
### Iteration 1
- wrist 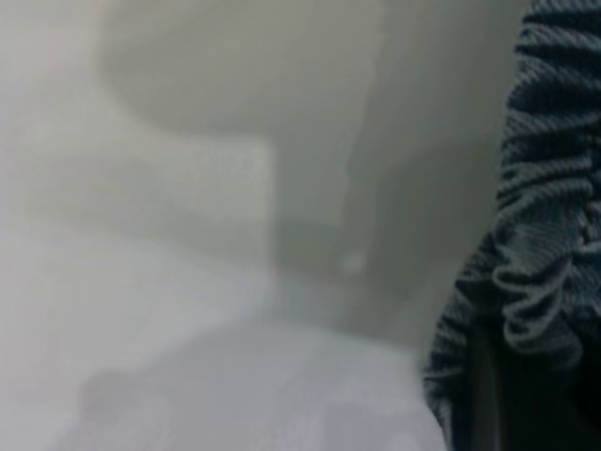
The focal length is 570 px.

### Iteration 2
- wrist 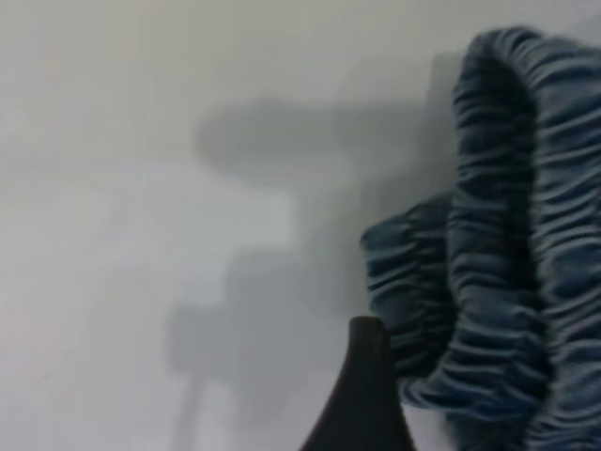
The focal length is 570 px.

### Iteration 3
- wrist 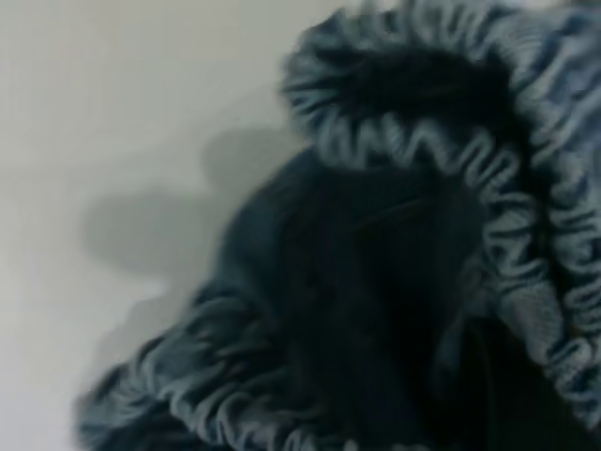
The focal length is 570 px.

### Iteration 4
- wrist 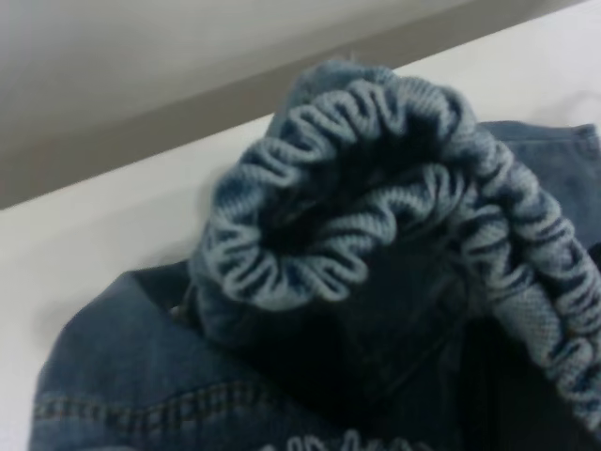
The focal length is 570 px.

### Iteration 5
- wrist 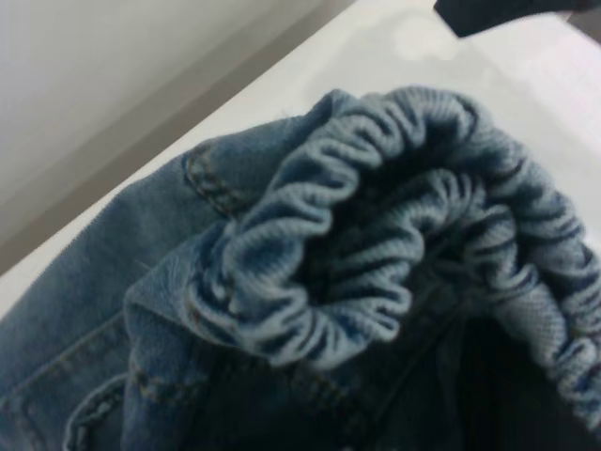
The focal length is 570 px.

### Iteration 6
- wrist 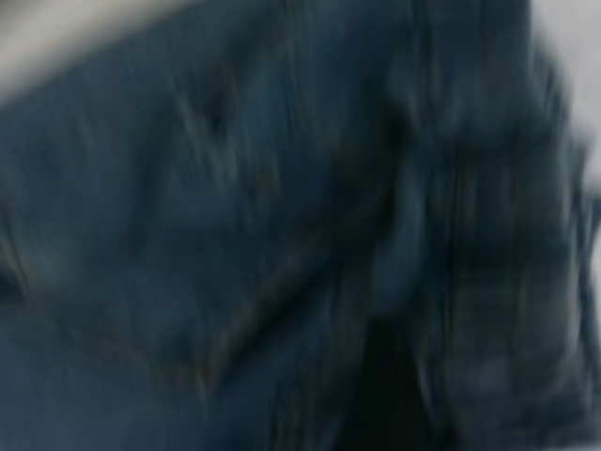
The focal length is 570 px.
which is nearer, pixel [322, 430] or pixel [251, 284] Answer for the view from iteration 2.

Pixel [322, 430].

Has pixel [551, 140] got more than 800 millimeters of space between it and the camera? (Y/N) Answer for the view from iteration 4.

N.

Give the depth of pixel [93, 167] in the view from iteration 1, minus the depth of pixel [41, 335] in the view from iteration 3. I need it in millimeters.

-95 millimeters.

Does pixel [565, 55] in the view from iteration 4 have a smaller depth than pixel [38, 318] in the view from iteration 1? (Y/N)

N.

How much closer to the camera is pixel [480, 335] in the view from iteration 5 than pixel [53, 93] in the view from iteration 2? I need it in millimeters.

101 millimeters.

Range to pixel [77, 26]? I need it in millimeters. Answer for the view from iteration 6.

297 millimeters.

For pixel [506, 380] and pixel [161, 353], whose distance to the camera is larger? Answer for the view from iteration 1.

Pixel [161, 353].

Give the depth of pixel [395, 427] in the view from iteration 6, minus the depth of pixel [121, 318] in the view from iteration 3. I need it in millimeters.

-138 millimeters.

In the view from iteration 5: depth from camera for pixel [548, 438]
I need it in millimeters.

79 millimeters.

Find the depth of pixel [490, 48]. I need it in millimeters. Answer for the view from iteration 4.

438 millimeters.

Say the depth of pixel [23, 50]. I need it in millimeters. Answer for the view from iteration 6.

291 millimeters.

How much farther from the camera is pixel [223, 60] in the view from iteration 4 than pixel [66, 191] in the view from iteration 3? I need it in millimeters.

189 millimeters.

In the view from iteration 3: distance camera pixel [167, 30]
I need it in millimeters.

237 millimeters.

